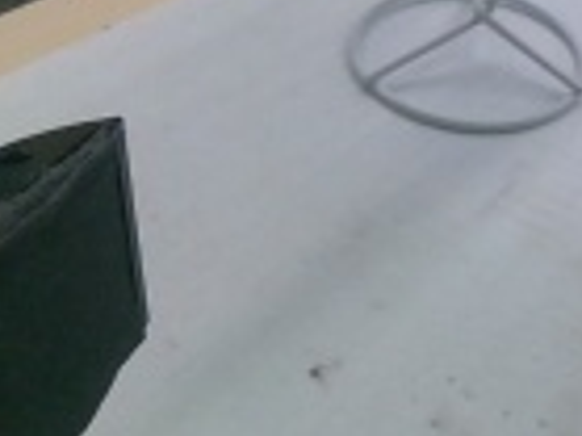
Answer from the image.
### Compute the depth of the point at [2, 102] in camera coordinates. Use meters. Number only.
0.488

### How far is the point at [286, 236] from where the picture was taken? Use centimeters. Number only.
41.7

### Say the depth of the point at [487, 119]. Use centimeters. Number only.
47.1

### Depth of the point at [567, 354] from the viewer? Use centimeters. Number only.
36.6

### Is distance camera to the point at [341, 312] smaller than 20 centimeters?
No.

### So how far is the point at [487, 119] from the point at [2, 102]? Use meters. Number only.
0.245

